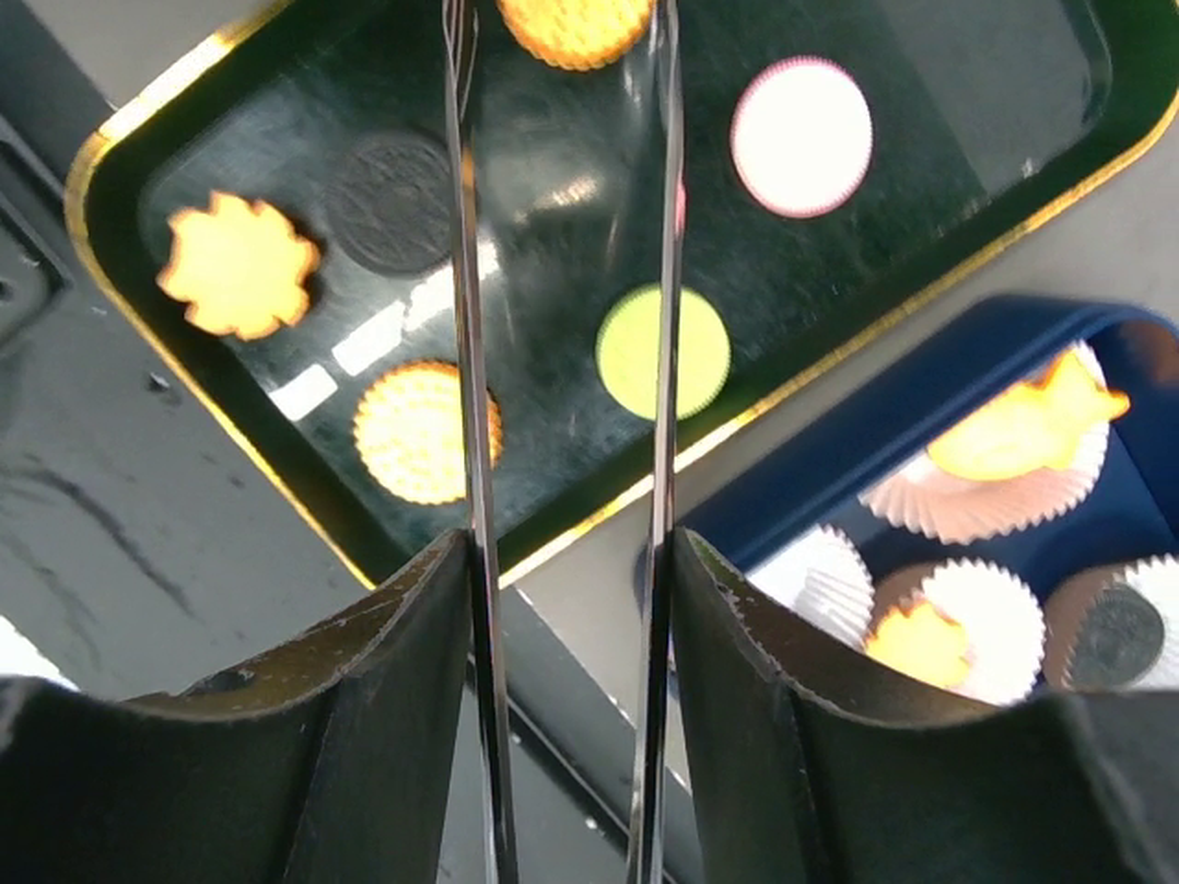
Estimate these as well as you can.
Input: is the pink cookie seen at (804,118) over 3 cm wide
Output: yes
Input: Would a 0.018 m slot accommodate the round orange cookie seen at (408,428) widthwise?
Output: no
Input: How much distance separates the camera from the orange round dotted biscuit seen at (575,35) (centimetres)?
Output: 21.3
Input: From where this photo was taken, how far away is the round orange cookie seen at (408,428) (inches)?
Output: 9.5
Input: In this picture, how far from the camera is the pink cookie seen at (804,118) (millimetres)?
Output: 227
